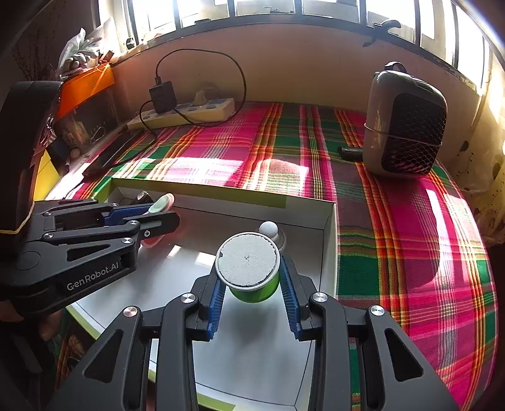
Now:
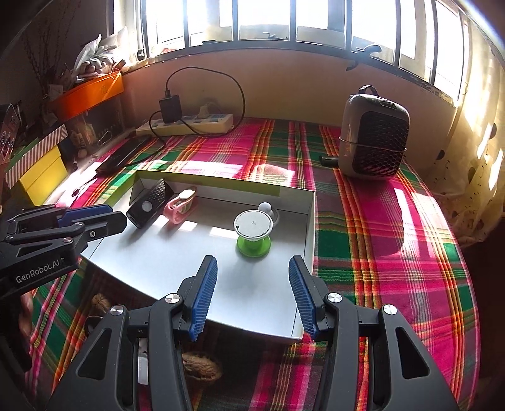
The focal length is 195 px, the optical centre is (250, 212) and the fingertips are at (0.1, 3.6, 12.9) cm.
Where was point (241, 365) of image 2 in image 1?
out of view
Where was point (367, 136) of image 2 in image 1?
[399, 124]
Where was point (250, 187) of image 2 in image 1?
[248, 197]
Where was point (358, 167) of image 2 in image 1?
[387, 164]
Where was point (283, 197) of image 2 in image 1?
[292, 210]
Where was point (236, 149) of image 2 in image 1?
[236, 140]
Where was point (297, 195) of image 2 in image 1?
[310, 206]
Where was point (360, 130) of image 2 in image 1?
[392, 117]
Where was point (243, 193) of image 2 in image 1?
[240, 205]
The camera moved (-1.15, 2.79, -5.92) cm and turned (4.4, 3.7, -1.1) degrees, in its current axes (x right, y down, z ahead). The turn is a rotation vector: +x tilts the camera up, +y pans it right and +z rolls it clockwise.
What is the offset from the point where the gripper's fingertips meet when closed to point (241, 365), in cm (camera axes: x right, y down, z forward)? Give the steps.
In image 1: out of view, so can't triangulate
Depth by eye ~ 11.3 cm
Right of the camera ~ -0.7 cm
Down from the camera ~ 11.5 cm
Offset = (right, down, depth) - fingertips = (-0.7, 11.5, 11.3) - (0.1, 3.6, 12.9) = (-0.8, 7.9, -1.6) cm
Between the fingers? no
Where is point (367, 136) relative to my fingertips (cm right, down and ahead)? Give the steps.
In image 1: (399, 124)
Lens distortion: too large to triangulate
Depth by eye ~ 21.8 cm
Right of the camera ~ 16.0 cm
Down from the camera ~ -10.5 cm
Offset = (right, down, depth) - fingertips = (16.0, -10.5, 21.8) - (0.1, 3.6, 12.9) = (15.9, -14.1, 8.9) cm
Between the fingers? no
